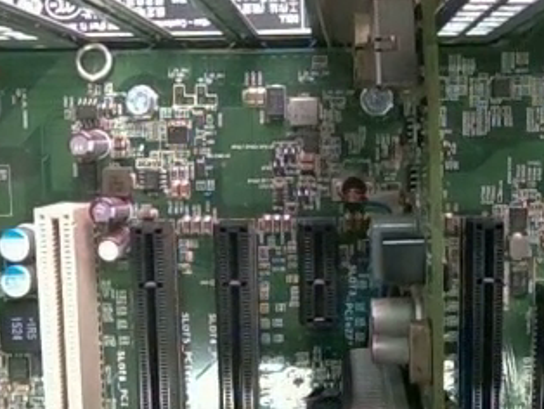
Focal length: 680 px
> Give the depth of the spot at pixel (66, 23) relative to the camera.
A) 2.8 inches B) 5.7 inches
B)
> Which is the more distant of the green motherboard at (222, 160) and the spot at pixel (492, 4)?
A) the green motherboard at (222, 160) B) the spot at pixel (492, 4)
A)
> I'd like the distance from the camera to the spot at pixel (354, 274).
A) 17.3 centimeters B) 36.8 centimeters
A)
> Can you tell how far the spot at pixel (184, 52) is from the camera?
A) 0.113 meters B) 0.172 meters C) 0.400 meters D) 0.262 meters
B)
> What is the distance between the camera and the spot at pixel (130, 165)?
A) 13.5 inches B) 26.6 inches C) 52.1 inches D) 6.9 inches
D)
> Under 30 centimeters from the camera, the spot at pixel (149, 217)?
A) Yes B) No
A)
